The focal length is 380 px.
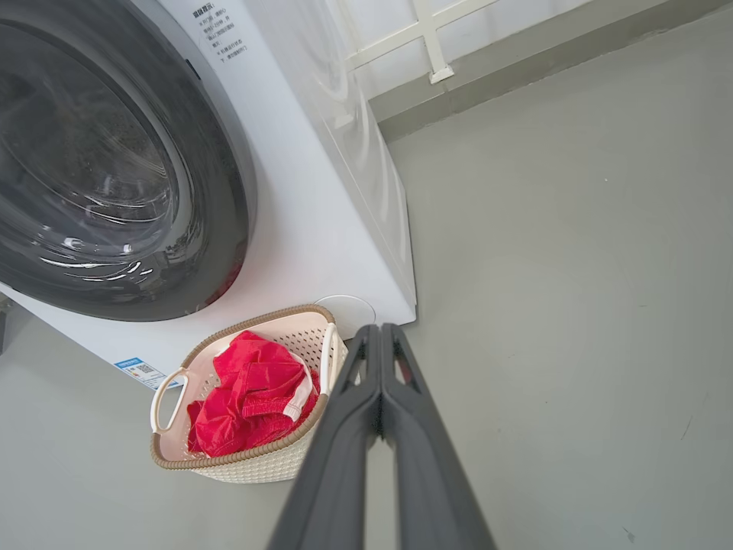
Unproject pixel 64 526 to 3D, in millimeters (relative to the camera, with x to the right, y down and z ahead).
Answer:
(-551, 459, 661)

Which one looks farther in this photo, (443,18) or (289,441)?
(443,18)

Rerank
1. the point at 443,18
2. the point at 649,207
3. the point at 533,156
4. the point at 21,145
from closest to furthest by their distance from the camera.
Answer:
the point at 21,145 < the point at 649,207 < the point at 533,156 < the point at 443,18

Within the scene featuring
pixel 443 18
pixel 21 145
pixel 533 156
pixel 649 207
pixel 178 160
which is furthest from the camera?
pixel 443 18

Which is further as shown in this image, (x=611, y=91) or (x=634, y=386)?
(x=611, y=91)

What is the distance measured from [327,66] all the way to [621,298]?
1.685 ft

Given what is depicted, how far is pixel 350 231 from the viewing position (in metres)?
0.488

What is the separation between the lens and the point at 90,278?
51.7 cm

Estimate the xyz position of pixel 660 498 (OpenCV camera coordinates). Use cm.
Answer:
(27.5, 20.9, 34.2)

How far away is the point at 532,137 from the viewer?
33.31 inches

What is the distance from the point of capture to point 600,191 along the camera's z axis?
2.129 ft

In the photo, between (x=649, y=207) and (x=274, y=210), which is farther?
(x=649, y=207)

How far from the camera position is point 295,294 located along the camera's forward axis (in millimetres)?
572

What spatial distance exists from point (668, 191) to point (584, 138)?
0.773 feet

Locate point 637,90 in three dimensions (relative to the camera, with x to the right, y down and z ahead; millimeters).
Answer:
(586, -399, 795)

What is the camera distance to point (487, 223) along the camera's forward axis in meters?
0.723

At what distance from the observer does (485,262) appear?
0.653 m

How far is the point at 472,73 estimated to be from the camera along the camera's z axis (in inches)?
41.91

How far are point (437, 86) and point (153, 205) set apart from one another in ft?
2.949

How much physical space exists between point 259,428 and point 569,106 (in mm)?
938

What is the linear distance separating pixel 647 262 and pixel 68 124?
29.93 inches

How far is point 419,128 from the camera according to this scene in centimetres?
112.2

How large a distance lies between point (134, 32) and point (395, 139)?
91.6cm
